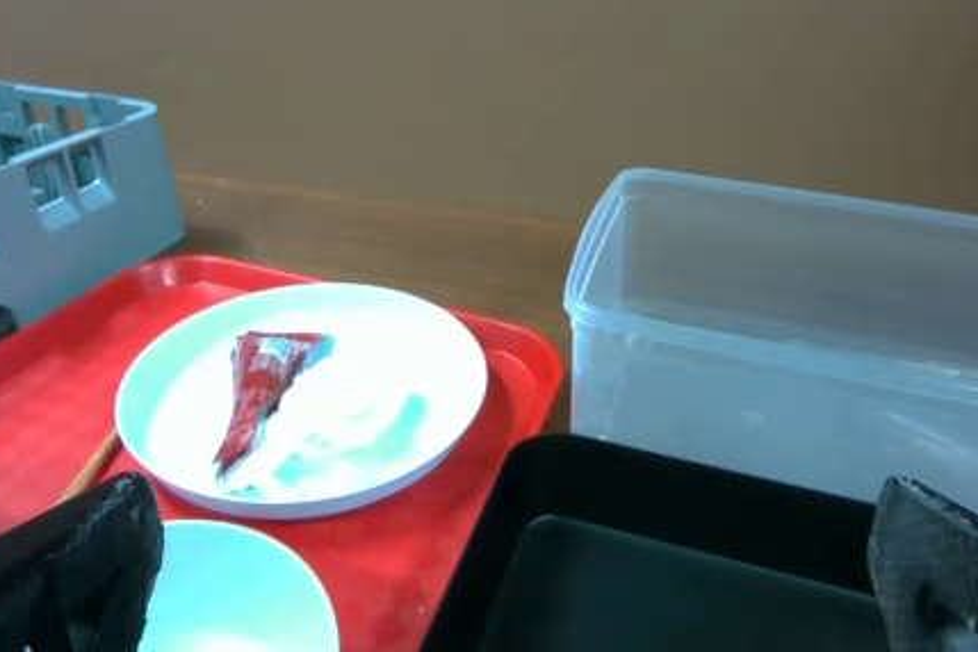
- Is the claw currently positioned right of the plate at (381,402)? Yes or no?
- Yes
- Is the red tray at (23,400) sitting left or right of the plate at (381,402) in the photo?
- Left
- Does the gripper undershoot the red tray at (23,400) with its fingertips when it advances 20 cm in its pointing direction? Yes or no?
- Yes
